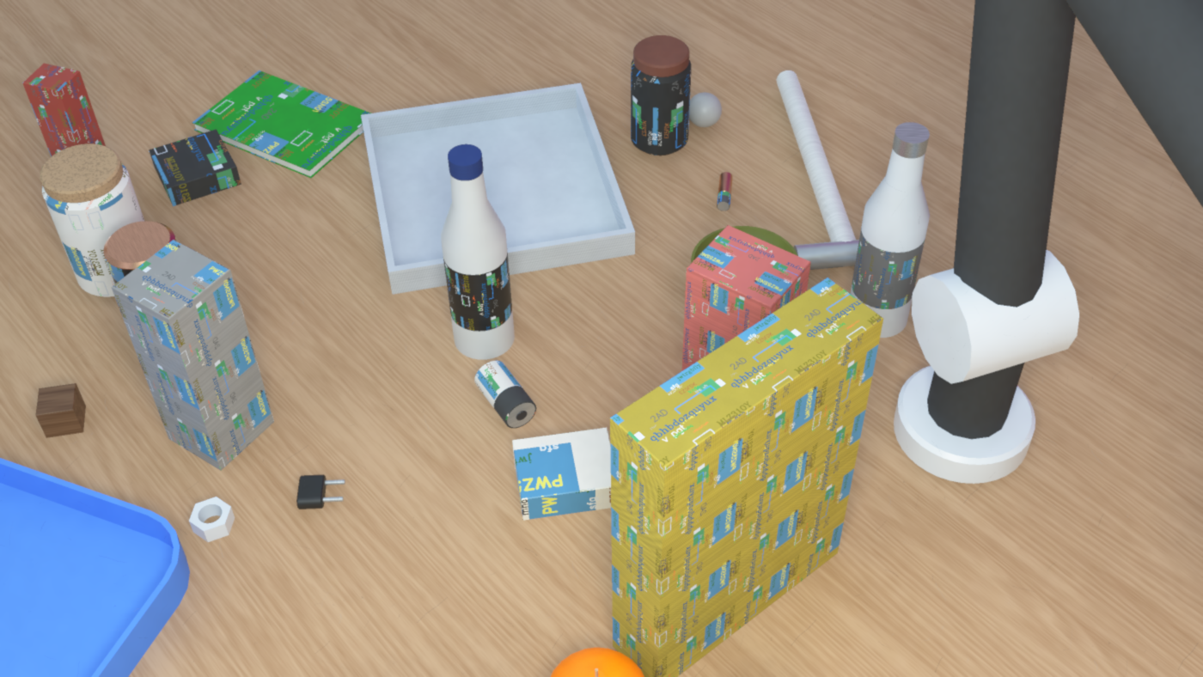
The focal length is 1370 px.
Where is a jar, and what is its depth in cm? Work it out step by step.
Location: (660, 94)
Edges: (661, 35), (661, 155)
Size in the image = 155 - 35 = 120 px
Real size ≈ 13.2 cm
Distance = focal length · real size / size in the image = 1370 · 13.2 / 120 = 150.7 cm
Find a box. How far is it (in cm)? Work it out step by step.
Location: (736, 478)
Edges: (612, 572), (873, 369)
Size in the image = √((873 - 612)² + (572 - 369)²) = 331 px
Real size ≈ 24.6 cm
Distance = focal length · real size / size in the image = 1370 · 24.6 / 331 = 101.8 cm
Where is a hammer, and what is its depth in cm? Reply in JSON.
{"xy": [820, 183], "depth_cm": 148.1}
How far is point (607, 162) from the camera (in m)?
1.497
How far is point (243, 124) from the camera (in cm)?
158.5
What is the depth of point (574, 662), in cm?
103.1
